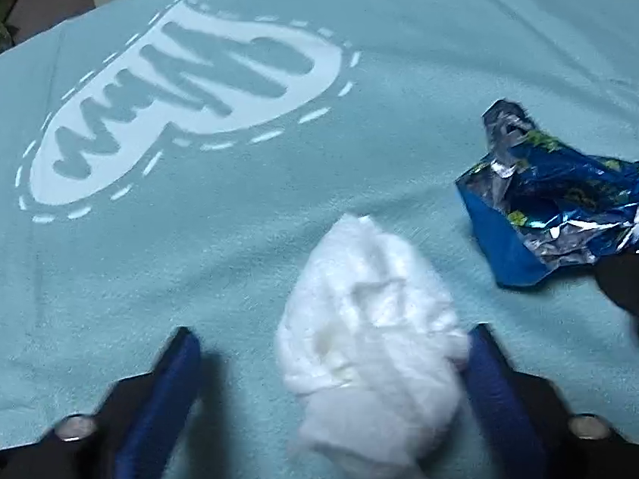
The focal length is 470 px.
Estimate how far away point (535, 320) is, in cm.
12.4
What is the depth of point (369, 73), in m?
0.194
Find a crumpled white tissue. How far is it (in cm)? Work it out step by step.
Pixel: (372, 343)
Edges: (276, 347), (460, 382)
Size in the image = sqrt((460 - 276)**2 + (382 - 347)**2) = 187 px
True size ~ 4.4 cm
Depth = focal length * true size / size in the image = 470 * 4.4 / 187 = 11.1 cm
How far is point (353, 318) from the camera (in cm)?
10.6
